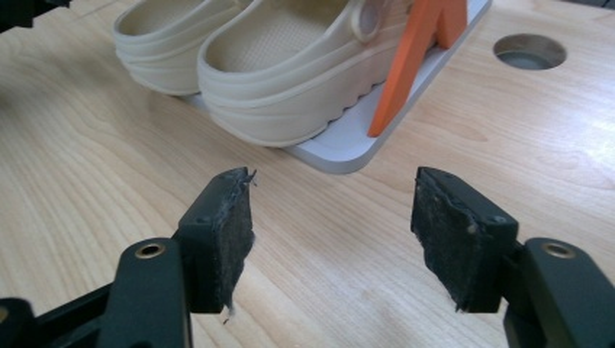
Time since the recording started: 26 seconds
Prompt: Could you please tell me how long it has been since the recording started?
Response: It has been 26 seconds since the recording started.

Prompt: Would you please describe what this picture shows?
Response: A black two-fingered gripper is open over a light wood-grain surface, facing a pair of cream clogs on a grey rack with an orange support.

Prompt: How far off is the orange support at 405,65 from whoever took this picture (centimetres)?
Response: approx. 18.0 cm

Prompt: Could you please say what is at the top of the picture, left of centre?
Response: It is a pair of clogs.

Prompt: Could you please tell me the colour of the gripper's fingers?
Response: The gripper's fingers are black.

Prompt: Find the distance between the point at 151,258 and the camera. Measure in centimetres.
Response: approx. 6.4 cm

